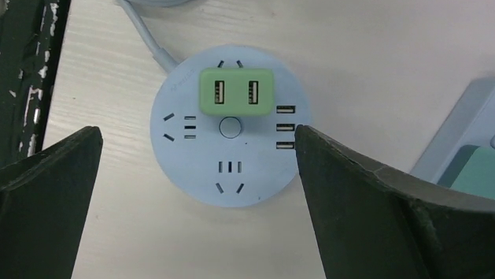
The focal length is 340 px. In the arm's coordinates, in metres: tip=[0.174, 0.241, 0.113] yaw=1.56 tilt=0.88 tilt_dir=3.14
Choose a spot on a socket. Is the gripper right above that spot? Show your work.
Socket: pixel (225, 159)
Spot straight below the gripper: (198, 118)
Gap right in the picture ≈ 0.017 m
Gap up in the picture ≈ -0.027 m
Picture right, in the arm's axes = (cos(yaw), sin(yaw)) = (cos(1.56), sin(1.56)) = (0.011, 1.000)
Picture up, in the arm's axes = (-sin(yaw), cos(yaw)) = (-1.000, 0.011)
Move = gap right · picture right + gap up · picture up = 0.017 · (0.011, 1.000) + (-0.027) · (-1.000, 0.011) = (0.027, 0.017) m
Goal = tip + move = (0.174, 0.241) + (0.027, 0.017) = (0.201, 0.258) m
Length of the move = √(0.027² + 0.017²) = 0.032 m
Lined up (within 0.02 m)? 0.032 ≥ 0.02, so no
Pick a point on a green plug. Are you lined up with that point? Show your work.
Green plug: pixel (237, 87)
Spot straight below the gripper: (198, 118)
Gap right in the picture ≈ 0.021 m
Gap up in the picture ≈ 0.019 m
Picture right, in the arm's axes = (cos(yaw), sin(yaw)) = (cos(1.56), sin(1.56)) = (0.011, 1.000)
Picture up, in the arm's axes = (-sin(yaw), cos(yaw)) = (-1.000, 0.011)
Move = gap right · picture right + gap up · picture up = 0.021 · (0.011, 1.000) + 0.019 · (-1.000, 0.011) = (-0.019, 0.021) m
Goal = tip + move = (0.174, 0.241) + (-0.019, 0.021) = (0.155, 0.262) m
Length of the move = √((-0.019)² + 0.021²) = 0.028 m
Lined up (within 0.02 m)? 0.028 ≥ 0.02, so no
